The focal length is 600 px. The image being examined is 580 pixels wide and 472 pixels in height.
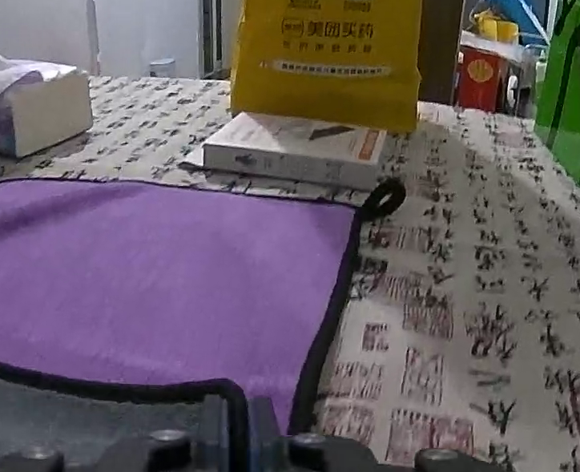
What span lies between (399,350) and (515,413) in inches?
2.46

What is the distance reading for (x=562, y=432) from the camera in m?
0.22

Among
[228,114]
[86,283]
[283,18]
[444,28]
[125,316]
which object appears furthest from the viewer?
[444,28]

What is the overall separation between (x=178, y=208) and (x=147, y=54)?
9.251 ft

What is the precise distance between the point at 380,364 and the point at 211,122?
38.5 cm

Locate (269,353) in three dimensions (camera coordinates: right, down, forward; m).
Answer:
(-0.008, 0.050, 0.251)

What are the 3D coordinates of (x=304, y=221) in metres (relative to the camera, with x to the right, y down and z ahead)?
(0.009, -0.009, 0.368)

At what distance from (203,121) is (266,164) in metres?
0.17

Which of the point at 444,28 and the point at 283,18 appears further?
the point at 444,28

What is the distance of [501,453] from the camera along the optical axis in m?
0.21

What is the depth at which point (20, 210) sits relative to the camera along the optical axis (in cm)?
36.2

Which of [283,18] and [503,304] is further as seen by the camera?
[283,18]

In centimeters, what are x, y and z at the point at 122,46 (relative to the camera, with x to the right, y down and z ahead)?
(-84.1, -97.7, 285.8)

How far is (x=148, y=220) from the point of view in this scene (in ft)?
1.20

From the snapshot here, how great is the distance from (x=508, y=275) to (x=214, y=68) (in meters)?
3.82

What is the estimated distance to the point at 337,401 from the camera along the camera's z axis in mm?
238

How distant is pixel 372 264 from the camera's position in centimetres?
34.3

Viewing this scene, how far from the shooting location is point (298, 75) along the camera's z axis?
1.737ft

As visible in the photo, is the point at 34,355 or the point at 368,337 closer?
the point at 34,355

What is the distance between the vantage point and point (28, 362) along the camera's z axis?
240mm

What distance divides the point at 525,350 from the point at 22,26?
3.27m

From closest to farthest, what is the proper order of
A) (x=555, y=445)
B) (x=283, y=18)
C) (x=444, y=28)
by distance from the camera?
(x=555, y=445) < (x=283, y=18) < (x=444, y=28)

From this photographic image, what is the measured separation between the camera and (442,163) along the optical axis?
19.68 inches
